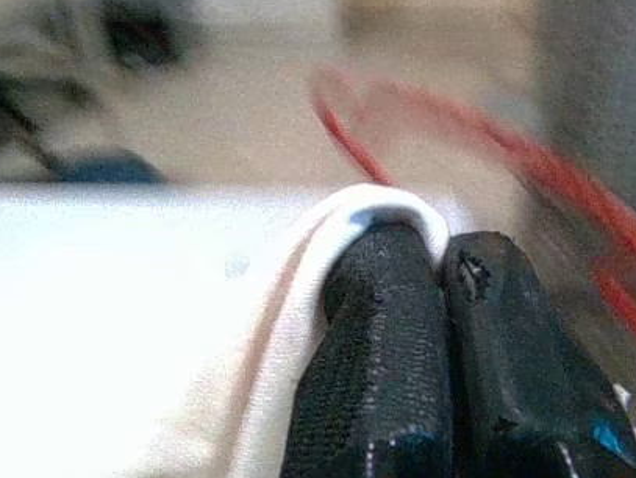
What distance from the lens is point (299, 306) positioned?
83 mm

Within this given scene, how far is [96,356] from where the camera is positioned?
0.351 m

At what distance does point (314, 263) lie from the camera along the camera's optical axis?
0.274 ft

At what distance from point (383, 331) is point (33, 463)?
0.952ft

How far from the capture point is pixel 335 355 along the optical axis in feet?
0.221

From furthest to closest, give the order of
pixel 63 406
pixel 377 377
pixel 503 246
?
pixel 63 406 > pixel 503 246 > pixel 377 377

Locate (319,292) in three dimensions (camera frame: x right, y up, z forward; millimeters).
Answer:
(0, -7, 82)

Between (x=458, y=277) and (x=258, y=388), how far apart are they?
2.8 centimetres

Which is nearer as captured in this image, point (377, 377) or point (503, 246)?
point (377, 377)

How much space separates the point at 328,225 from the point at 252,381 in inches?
0.92

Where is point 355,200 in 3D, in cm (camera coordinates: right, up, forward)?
(0.6, 0.6, 9.3)

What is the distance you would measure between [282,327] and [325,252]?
0.037 feet

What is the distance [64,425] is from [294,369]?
10.80 inches

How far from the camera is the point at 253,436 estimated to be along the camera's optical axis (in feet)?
0.258

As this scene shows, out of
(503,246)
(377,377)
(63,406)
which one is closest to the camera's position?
(377,377)

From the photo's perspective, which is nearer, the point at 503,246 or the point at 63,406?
the point at 503,246

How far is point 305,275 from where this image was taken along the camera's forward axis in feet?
0.274

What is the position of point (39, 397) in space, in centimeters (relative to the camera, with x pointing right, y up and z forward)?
(-13.8, -7.9, 33.5)

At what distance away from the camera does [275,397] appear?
81mm

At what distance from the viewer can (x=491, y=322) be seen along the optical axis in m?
0.066

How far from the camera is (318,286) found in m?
0.082
